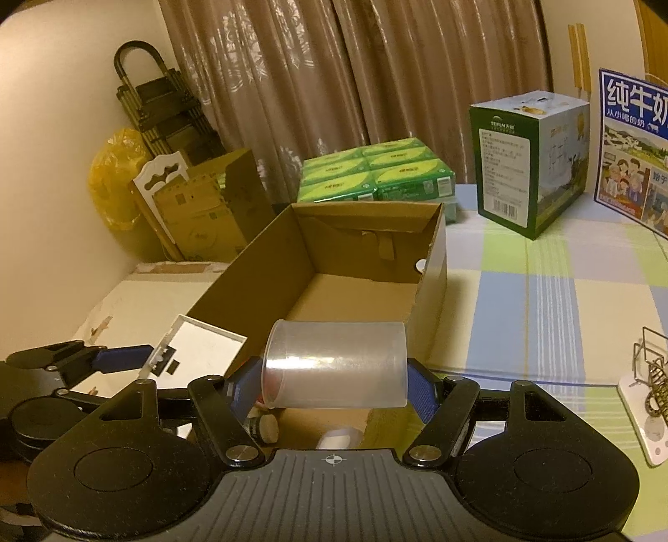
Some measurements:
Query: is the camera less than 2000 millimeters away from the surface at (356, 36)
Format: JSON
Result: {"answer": true}
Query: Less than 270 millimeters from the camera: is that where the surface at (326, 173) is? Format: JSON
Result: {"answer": false}
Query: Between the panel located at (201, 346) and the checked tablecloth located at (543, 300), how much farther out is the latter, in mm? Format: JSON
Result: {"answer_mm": 121}
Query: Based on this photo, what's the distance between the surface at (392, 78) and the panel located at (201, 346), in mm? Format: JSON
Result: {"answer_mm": 1376}
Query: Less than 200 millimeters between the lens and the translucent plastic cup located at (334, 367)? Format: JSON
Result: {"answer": true}
